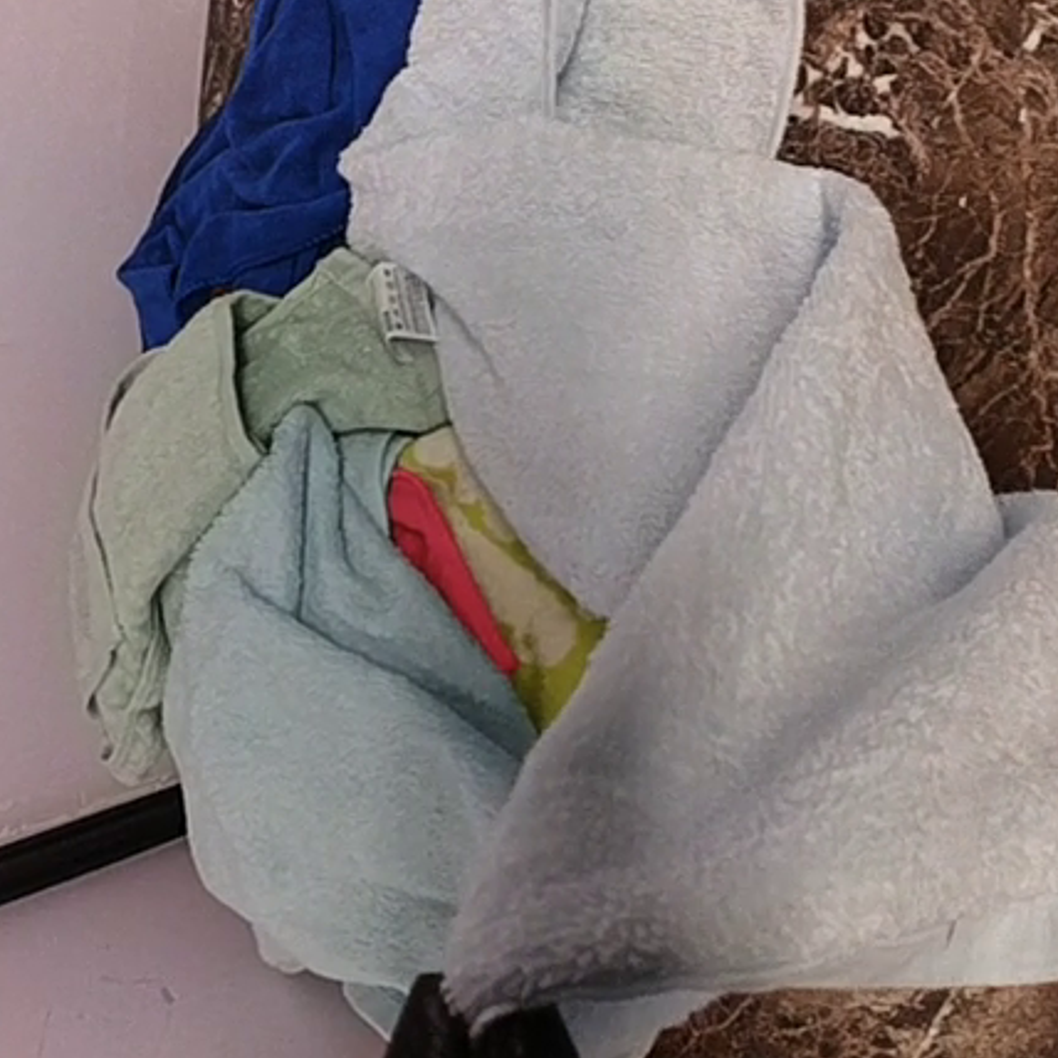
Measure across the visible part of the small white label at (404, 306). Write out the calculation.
Real size: about 2.5 cm
Opposite edges: (397, 265), (410, 338)
Apparent size = sqrt((410 - 397)^2 + (338 - 265)^2) = 74 px
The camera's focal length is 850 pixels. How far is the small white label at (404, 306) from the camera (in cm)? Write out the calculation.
Distance = focal length * real size / apparent size = 850 * 2.5 / 74 = 28.7 cm
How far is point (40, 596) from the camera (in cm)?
50.5
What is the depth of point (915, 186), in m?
0.203
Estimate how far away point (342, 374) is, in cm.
29.2
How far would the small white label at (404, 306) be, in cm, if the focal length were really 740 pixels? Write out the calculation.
Distance = focal length * real size / apparent size = 740 * 2.5 / 74 = 25.0 cm
